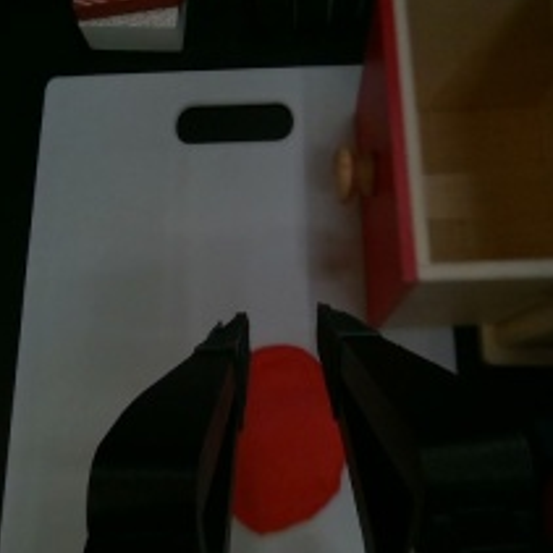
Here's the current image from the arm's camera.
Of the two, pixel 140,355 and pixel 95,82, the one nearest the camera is pixel 140,355.
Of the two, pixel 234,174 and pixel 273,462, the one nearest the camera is pixel 273,462.
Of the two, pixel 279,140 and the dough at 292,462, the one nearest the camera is the dough at 292,462.
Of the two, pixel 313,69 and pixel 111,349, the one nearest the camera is pixel 111,349.
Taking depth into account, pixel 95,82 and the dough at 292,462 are 24.9 cm apart.
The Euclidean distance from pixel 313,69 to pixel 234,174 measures 8.5 cm.
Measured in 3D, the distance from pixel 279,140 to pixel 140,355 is 14.6 cm.
